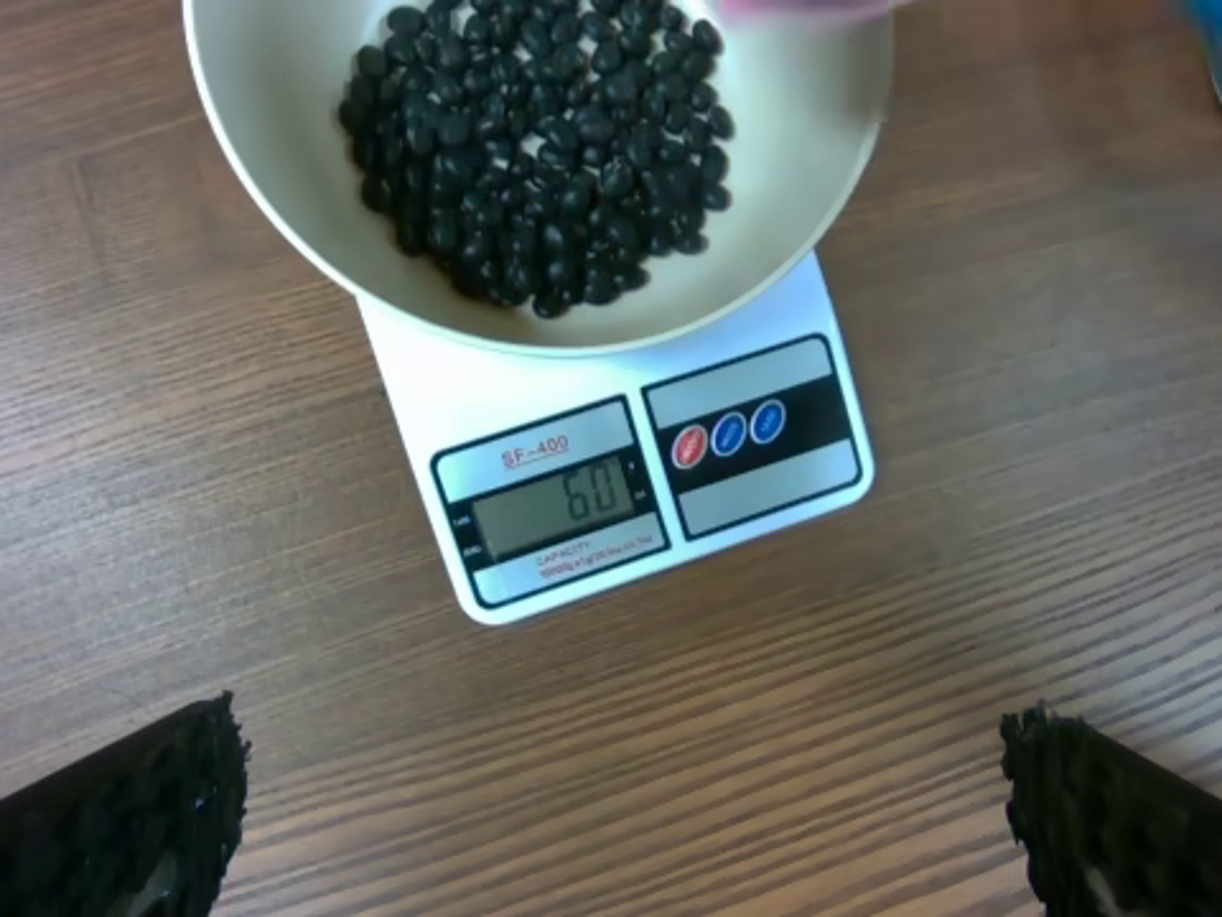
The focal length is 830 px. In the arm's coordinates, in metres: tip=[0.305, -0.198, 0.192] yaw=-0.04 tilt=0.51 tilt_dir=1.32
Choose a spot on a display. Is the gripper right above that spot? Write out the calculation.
Display: pixel (568, 500)
Spot straight below the gripper: (580, 580)
Error right in the image ≈ -0.004 m
Error up in the image ≈ 0.027 m
Image right, in the arm's axes = (cos(yaw), sin(yaw)) = (cos(-0.04), sin(-0.04)) = (0.999, -0.040)
Image up, in the arm's axes = (-sin(yaw), cos(yaw)) = (0.040, 0.999)
Move = error right × image right + error up × image up = -0.004 × (0.999, -0.040) + 0.027 × (0.040, 0.999) = (-0.003, 0.027) m
Goal = tip + move = (0.305, -0.198) + (-0.003, 0.027) = (0.302, -0.171) m
Length of the move = √((-0.003)² + 0.027²) = 0.027 m
Lined up (within 0.02 m)? 0.027 ≥ 0.02, so no
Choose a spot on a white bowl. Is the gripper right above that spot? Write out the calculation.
White bowl: pixel (810, 177)
Spot straight below the gripper: (580, 580)
Error right in the image ≈ 0.058 m
Error up in the image ≈ 0.115 m
Image right, in the arm's axes = (cos(yaw), sin(yaw)) = (cos(-0.04), sin(-0.04)) = (0.999, -0.040)
Image up, in the arm's axes = (-sin(yaw), cos(yaw)) = (0.040, 0.999)
Move = error right × image right + error up × image up = 0.058 × (0.999, -0.040) + 0.115 × (0.040, 0.999) = (0.063, 0.113) m
Goal = tip + move = (0.305, -0.198) + (0.063, 0.113) = (0.368, -0.085) m
Length of the move = √(0.063² + 0.113²) = 0.129 m
Lined up (within 0.02 m)? 0.129 ≥ 0.02, so no
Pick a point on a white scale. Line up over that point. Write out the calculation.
White scale: pixel (650, 485)
Spot straight below the gripper: (580, 580)
Error right in the image ≈ 0.024 m
Error up in the image ≈ 0.032 m
Image right, in the arm's axes = (cos(yaw), sin(yaw)) = (cos(-0.04), sin(-0.04)) = (0.999, -0.040)
Image up, in the arm's axes = (-sin(yaw), cos(yaw)) = (0.040, 0.999)
Move = error right × image right + error up × image up = 0.024 × (0.999, -0.040) + 0.032 × (0.040, 0.999) = (0.025, 0.031) m
Goal = tip + move = (0.305, -0.198) + (0.025, 0.031) = (0.330, -0.167) m
Length of the move = √(0.025² + 0.031²) = 0.040 m
Lined up before the move (within 0.02 m)? 0.040 ≥ 0.02, so no
